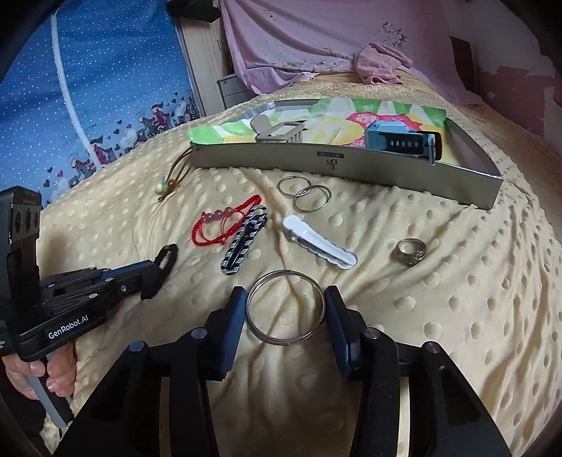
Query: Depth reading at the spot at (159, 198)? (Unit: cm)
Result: 21 cm.
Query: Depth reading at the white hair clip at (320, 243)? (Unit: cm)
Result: 13 cm.
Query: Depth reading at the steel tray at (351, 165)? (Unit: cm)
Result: 17 cm.
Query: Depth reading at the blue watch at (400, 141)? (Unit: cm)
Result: 15 cm.
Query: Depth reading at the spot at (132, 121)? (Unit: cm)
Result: 68 cm.
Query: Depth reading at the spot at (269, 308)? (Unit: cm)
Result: 11 cm.
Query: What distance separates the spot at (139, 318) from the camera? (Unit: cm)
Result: 12 cm.
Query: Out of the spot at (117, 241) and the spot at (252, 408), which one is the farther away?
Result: The spot at (117, 241).
